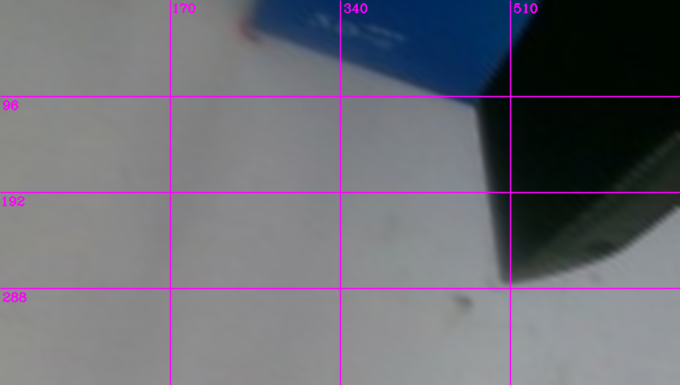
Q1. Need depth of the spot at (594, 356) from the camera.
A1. 34.7 centimeters

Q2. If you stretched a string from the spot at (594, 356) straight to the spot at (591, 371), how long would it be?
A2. 0.6 centimeters

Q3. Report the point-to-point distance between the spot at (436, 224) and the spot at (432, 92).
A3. 5.4 centimeters

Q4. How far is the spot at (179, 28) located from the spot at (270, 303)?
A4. 11.3 centimeters

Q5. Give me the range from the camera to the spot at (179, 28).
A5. 32.1 centimeters

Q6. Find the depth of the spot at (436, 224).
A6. 33.7 centimeters

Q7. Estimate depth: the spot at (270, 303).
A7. 31.1 centimeters

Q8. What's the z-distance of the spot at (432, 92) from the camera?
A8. 34.7 centimeters

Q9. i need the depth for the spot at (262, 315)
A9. 30.9 centimeters

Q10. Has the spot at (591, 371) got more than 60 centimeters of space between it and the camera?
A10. No

